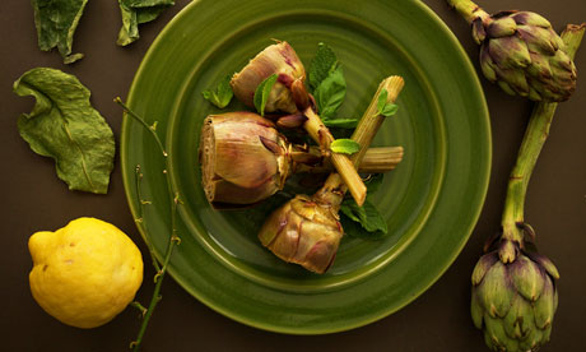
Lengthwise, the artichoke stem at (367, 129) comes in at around 10.4 cm.
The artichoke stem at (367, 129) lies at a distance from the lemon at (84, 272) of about 23.1 cm.
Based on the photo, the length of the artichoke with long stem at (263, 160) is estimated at 14.3 cm.
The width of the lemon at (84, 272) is 7.8 cm.
